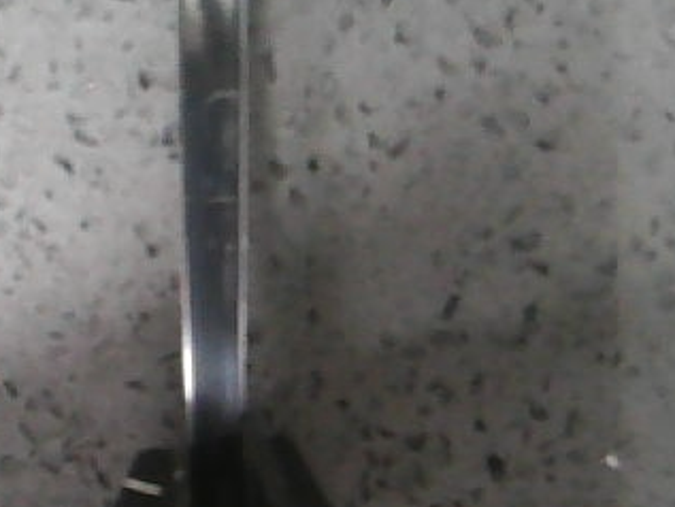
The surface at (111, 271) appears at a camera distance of 12.1 centimeters.
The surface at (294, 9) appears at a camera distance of 12.2 centimeters.
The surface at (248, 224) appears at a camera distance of 12.4 centimeters.
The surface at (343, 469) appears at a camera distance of 13.1 centimeters.
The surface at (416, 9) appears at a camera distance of 12.5 centimeters.
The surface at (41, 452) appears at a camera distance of 12.3 centimeters.
